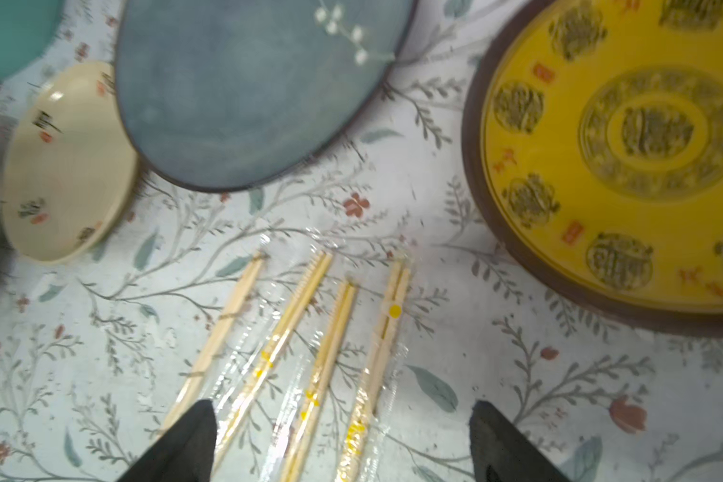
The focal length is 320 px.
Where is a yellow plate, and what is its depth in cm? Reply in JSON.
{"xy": [72, 157], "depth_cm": 26.6}
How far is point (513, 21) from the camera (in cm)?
15.1
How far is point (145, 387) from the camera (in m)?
0.21
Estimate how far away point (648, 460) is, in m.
0.12
